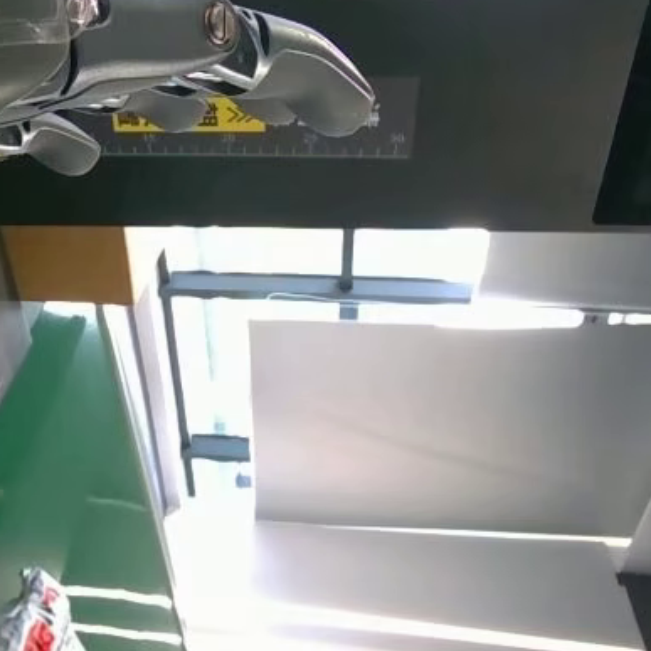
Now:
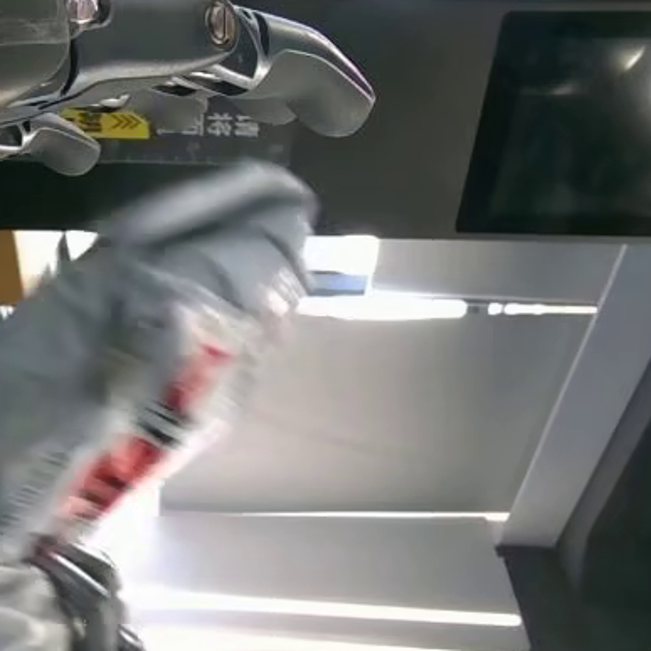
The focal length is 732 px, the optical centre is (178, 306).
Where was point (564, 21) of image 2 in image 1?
out of view
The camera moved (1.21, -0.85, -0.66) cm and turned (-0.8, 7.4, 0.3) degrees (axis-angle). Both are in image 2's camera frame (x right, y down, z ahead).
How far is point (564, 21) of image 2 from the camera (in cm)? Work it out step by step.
Same point in image 1: out of view, so can't triangulate
Estimated depth ≈ 40.0 cm
